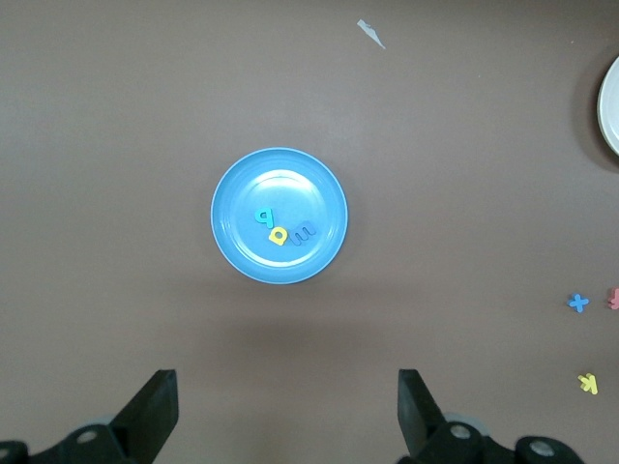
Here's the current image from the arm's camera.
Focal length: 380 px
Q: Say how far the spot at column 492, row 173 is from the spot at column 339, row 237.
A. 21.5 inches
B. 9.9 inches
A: B.
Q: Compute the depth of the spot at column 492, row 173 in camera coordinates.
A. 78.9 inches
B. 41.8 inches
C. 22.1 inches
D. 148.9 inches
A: C.
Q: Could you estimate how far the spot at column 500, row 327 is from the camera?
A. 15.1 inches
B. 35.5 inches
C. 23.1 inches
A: C.
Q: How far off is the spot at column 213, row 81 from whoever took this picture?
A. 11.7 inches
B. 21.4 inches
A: B.
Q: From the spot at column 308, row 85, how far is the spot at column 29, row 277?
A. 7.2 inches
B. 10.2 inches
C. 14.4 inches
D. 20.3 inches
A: D.
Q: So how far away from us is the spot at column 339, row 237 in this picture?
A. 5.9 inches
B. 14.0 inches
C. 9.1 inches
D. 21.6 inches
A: D.
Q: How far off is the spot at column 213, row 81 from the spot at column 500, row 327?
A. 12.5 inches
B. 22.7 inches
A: B.
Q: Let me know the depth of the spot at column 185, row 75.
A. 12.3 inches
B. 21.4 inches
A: B.
